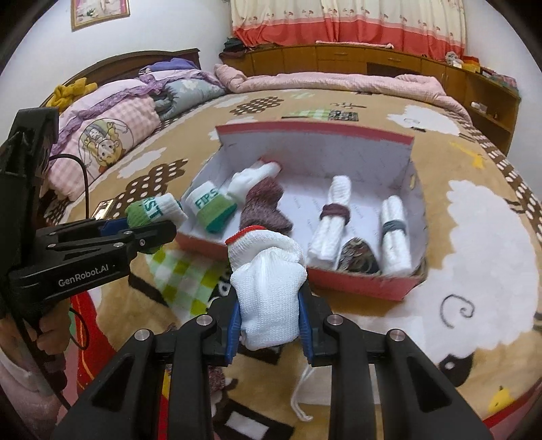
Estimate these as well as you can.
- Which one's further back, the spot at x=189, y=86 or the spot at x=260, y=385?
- The spot at x=189, y=86.
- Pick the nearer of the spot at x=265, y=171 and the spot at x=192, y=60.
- The spot at x=265, y=171.
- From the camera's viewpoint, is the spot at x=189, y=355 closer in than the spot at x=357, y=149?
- Yep.
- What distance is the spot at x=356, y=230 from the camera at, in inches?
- 8.9 inches.
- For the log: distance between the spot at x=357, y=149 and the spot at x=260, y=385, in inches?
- 11.1 inches.
